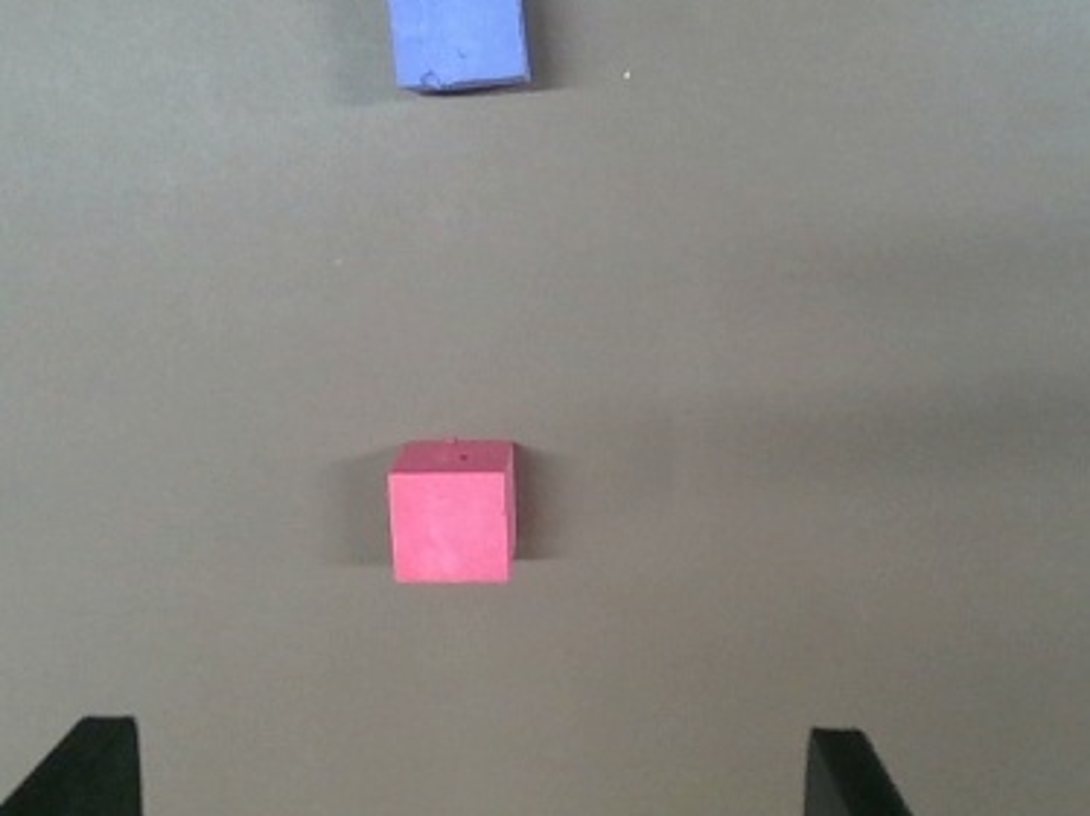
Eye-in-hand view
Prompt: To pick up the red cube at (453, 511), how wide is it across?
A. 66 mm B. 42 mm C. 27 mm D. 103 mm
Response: A. 66 mm

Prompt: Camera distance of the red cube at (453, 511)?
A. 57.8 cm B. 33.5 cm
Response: A. 57.8 cm

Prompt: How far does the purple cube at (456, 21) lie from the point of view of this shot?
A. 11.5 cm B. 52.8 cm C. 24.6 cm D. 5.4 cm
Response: B. 52.8 cm

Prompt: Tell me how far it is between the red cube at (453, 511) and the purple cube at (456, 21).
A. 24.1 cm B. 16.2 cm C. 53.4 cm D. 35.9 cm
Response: A. 24.1 cm

